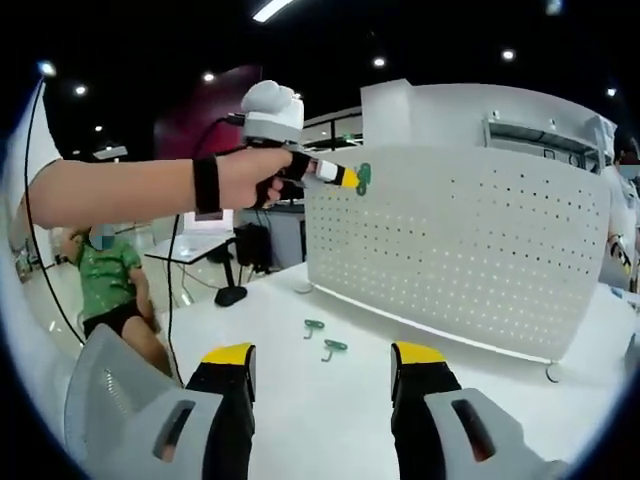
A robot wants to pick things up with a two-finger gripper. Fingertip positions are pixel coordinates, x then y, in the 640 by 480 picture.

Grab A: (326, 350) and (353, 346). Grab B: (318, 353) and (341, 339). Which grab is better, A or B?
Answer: B

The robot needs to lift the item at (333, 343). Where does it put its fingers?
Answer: [[320, 343], [352, 350]]

